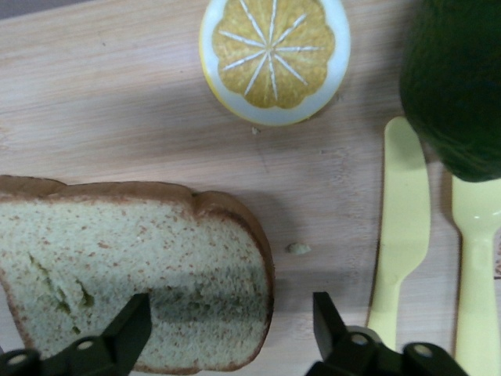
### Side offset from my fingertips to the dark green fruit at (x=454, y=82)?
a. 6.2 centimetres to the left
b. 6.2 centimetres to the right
b

